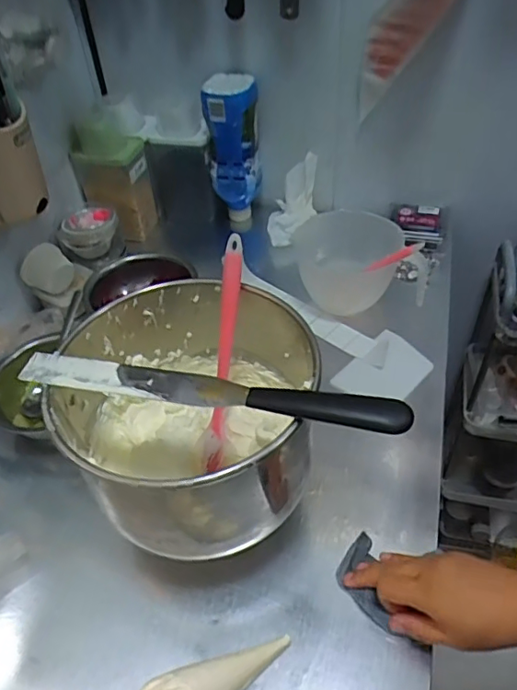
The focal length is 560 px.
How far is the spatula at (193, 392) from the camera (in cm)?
43.5
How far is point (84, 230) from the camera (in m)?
0.88
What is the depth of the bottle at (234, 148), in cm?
93.8
